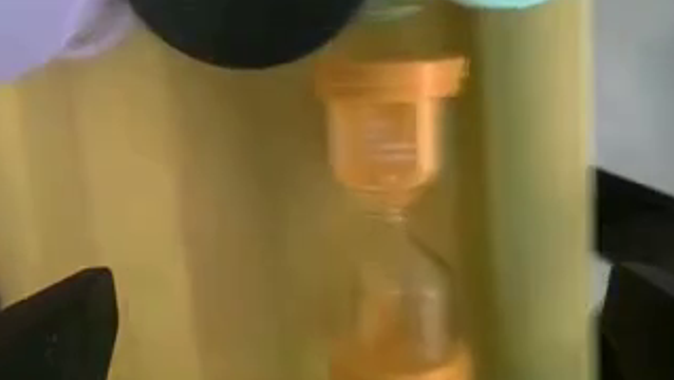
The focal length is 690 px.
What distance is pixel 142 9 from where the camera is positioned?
10.7 cm

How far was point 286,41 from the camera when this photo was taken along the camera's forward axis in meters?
0.111

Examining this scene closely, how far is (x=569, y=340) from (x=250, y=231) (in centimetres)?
10.1

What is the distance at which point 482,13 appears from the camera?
0.199 m

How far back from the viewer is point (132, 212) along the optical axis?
21.2 centimetres

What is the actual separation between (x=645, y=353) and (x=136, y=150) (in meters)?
0.157

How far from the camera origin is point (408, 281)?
20.5 centimetres

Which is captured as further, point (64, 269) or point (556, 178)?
point (64, 269)

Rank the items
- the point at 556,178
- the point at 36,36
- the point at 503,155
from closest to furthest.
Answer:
the point at 36,36, the point at 556,178, the point at 503,155

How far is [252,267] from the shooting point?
0.734 ft

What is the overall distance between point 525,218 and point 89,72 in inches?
5.30

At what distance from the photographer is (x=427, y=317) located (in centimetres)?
20.0

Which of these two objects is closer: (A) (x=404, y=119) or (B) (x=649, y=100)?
(A) (x=404, y=119)

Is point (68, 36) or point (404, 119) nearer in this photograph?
point (68, 36)

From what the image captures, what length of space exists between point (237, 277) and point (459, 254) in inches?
2.93

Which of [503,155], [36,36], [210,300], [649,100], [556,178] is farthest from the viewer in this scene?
[649,100]

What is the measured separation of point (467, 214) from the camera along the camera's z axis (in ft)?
0.735

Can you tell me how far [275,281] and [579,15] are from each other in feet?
0.406

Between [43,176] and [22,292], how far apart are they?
38mm

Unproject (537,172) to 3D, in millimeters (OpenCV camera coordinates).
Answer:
(54, -5, 186)

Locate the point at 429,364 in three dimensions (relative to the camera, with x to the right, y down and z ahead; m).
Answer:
(0.026, 0.050, 0.198)

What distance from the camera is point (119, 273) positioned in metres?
0.215

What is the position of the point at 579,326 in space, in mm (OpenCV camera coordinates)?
(64, 36, 183)
